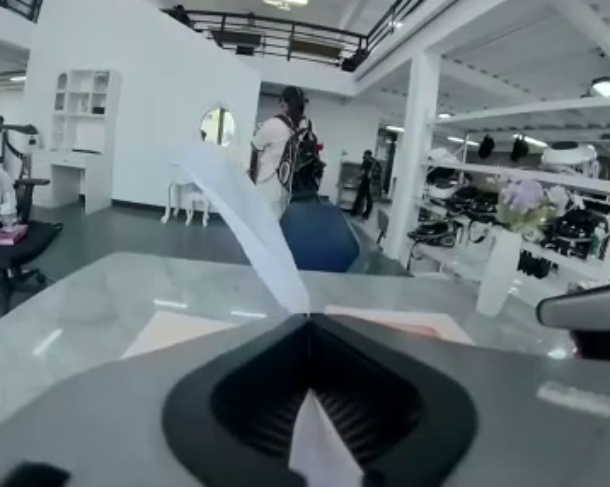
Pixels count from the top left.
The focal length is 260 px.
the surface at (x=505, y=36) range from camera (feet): 6
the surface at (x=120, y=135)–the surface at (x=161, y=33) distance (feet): 5
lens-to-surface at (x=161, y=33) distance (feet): 8
